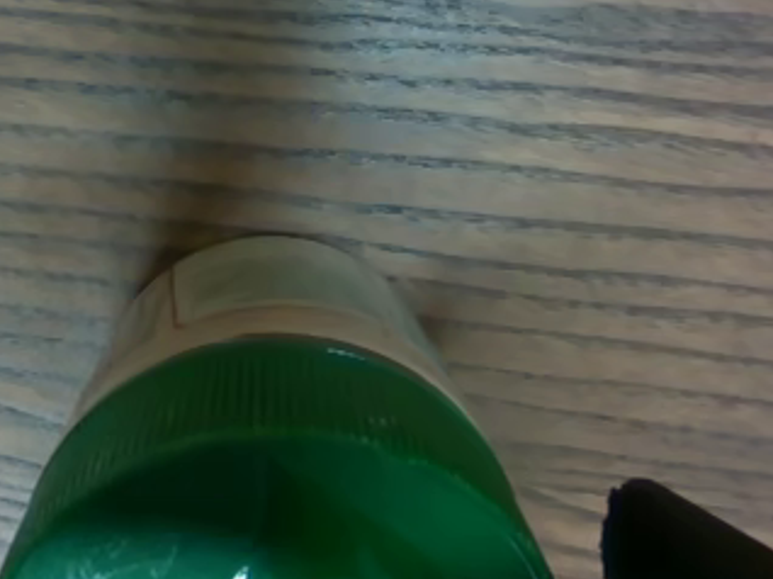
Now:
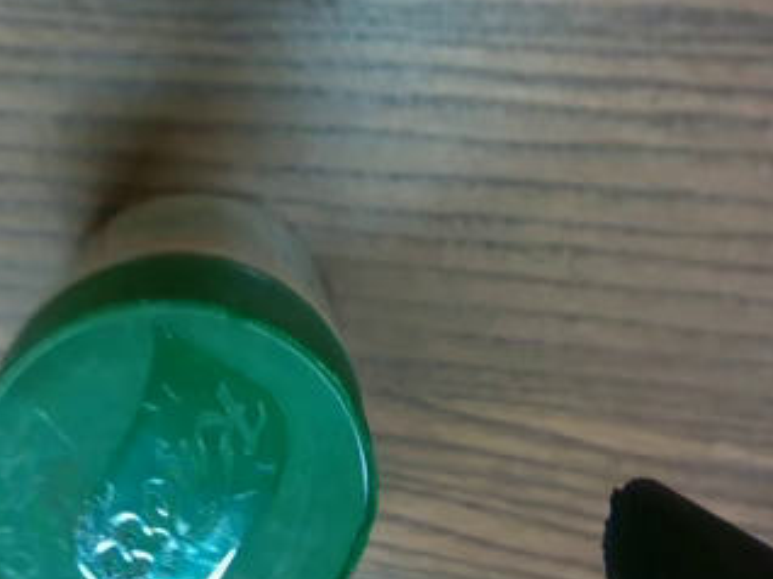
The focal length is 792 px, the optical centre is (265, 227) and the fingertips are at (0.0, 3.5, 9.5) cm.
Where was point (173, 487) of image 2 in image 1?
out of view
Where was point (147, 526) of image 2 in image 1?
out of view
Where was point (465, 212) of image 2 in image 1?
[607, 269]
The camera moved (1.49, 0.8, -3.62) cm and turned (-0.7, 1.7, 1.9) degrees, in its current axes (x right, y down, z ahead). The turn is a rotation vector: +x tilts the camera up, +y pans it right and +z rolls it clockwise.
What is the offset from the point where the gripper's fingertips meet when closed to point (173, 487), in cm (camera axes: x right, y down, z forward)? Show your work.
In image 1: out of view, so can't triangulate
Estimated depth ~ 11.4 cm
Right of the camera = (x - centre x) * depth / focal length = (173 - 265) * 11.4 / 792 = -1.3 cm
Down from the camera = (y - centre y) * depth / focal length = (487 - 227) * 11.4 / 792 = 3.7 cm
Offset = (right, down, depth) - fingertips = (-1.3, 3.7, 11.4) - (0.0, 3.5, 9.5) = (-1.3, 0.2, 1.9) cm
Would closing now pinch that exact spot? no
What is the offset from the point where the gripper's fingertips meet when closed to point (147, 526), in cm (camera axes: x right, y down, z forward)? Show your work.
In image 1: out of view, so can't triangulate
Estimated depth ~ 11.5 cm
Right of the camera = (x - centre x) * depth / focal length = (147 - 265) * 11.5 / 792 = -1.7 cm
Down from the camera = (y - centre y) * depth / focal length = (526 - 227) * 11.5 / 792 = 4.3 cm
Offset = (right, down, depth) - fingertips = (-1.7, 4.3, 11.5) - (0.0, 3.5, 9.5) = (-1.7, 0.8, 2.0) cm
Would closing now pinch that exact spot? maybe
